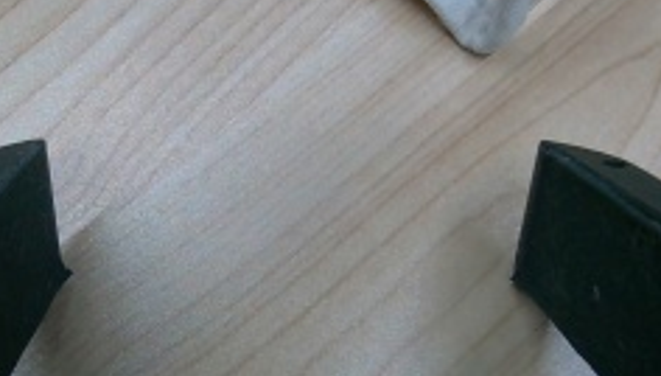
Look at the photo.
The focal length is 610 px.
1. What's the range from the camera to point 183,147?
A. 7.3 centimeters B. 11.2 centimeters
B.
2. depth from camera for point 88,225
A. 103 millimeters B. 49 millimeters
A.
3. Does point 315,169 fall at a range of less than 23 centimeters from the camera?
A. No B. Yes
B.
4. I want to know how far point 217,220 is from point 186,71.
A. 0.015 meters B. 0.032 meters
B.
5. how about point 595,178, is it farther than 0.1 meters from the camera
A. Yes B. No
B.
